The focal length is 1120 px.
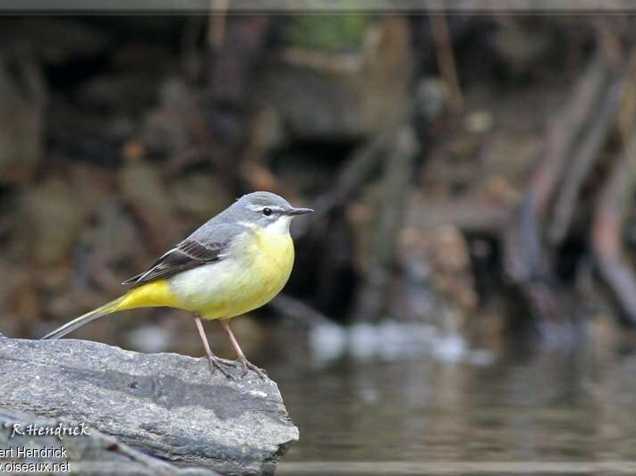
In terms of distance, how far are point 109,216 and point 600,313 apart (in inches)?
244

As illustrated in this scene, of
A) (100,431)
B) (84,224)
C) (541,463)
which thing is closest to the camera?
(100,431)

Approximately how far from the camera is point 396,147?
1355cm

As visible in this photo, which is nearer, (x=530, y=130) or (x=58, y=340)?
(x=58, y=340)

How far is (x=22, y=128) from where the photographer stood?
13.9m

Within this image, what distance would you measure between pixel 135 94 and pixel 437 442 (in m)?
8.86

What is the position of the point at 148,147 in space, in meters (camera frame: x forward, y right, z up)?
(14.15, -2.15, 1.15)

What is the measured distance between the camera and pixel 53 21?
14344 millimetres

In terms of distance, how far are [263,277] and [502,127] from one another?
398 inches

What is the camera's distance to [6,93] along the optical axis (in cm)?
1377

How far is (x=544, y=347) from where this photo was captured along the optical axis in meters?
12.8

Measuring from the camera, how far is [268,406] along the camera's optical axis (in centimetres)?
544

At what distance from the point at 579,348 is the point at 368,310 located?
8.18ft

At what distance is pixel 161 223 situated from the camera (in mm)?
13823

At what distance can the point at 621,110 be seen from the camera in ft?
46.4

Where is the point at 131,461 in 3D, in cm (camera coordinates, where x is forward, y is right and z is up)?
(403, -67, -81)

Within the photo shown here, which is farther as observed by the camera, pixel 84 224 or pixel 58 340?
pixel 84 224

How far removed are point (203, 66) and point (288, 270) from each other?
28.7 feet

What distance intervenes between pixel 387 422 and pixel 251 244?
2558mm

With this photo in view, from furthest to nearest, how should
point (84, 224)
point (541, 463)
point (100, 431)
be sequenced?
point (84, 224) > point (541, 463) > point (100, 431)

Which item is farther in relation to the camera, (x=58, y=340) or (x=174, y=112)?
(x=174, y=112)

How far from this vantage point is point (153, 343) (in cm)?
1283

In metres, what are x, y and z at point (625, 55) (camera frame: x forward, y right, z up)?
(14.18, 3.92, 2.33)
